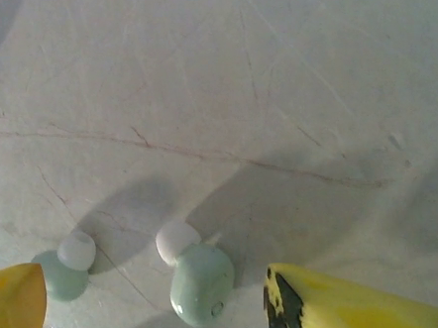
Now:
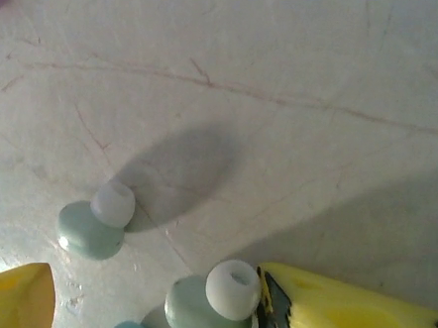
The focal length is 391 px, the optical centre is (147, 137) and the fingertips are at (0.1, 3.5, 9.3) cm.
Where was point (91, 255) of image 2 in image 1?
[60, 298]
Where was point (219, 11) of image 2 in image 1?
[149, 88]
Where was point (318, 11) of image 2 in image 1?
[220, 88]
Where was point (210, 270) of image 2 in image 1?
[162, 299]
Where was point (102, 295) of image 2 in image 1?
out of view
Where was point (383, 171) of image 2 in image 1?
[279, 205]
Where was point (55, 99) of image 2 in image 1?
[20, 162]
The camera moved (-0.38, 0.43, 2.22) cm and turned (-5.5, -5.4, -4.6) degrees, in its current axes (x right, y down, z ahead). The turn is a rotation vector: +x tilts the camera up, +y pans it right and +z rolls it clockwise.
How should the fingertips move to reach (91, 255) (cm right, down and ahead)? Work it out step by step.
Same point in image 1: (60, 298)
Lens distortion: small
Corrected for the turn = (60, 298) rotated by (5.5, 5.4, 4.6) degrees = (90, 248)
Disparity in y = 248 - 255 = -7 px, too small to triangulate
Estimated depth ≈ 10.7 cm
Right of the camera = (x - centre x) · depth / focal length = (91 - 147) · 10.7 / 391 = -1.5 cm
Down from the camera = (y - centre y) · depth / focal length = (255 - 137) · 10.7 / 391 = 3.2 cm
From the fingertips = (right, down, depth) - fingertips = (-1.5, 3.2, 10.7) - (0.1, 3.5, 9.3) = (-1.6, -0.3, 1.4) cm
Between the fingers? maybe
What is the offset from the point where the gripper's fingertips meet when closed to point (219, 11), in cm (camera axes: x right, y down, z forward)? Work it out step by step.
Same point in image 1: (149, 88)
Lens distortion: small
Corrected for the turn = (149, 88) rotated by (5.5, 5.4, 4.6) degrees = (192, 51)
Disparity in y = 51 - 11 = 40 px
Pixels from centre = 51 - 137 = -86 px
Depth = (focal length · move down - pixels from centre · move ahead) / disparity = (391 · 0.43 - (-86) · 2.22) / 40 = (168.13 - (-190.92)) / 40 = 359.05 / 40 = 9.0 cm
Right of the camera = (x - centre x) · depth / focal length = (219 - 147) · 9.0 / 391 = 1.7 cm
Down from the camera = (y - centre y) · depth / focal length = (11 - 137) · 9.0 / 391 = -2.9 cm
From the fingertips = (right, down, depth) - fingertips = (1.7, -2.9, 9.0) - (0.1, 3.5, 9.3) = (1.6, -6.4, -0.3) cm
Between the fingers? no
